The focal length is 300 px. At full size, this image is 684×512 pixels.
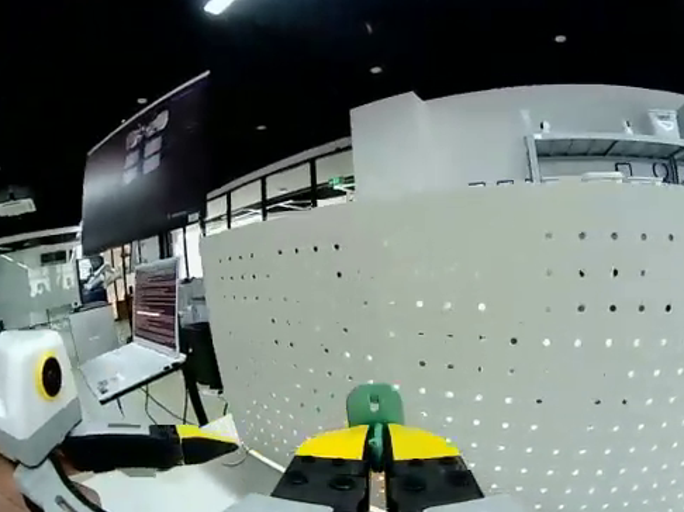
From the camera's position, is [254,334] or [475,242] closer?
[475,242]

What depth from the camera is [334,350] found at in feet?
0.939

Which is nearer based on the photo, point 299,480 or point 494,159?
point 299,480

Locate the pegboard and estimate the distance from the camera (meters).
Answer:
[541, 349], 0.175 meters

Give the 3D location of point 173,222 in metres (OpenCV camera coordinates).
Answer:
(-0.365, -0.079, 0.571)

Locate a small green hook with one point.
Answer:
(375, 404)

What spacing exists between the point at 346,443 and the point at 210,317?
1.334ft

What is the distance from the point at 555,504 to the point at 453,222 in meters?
0.291

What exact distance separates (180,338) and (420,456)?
2.372 feet

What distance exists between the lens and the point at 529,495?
0.169 m

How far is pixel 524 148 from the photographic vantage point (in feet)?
7.031

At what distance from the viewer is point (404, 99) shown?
8.591 ft

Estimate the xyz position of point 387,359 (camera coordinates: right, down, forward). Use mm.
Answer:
(40, 92, 252)

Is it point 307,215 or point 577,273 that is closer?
point 577,273

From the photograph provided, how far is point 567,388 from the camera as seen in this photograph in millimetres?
160

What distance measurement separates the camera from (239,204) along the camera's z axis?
4.871m

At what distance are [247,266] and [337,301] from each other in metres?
0.142

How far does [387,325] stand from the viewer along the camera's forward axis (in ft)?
0.820

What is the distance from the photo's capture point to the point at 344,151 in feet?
12.056
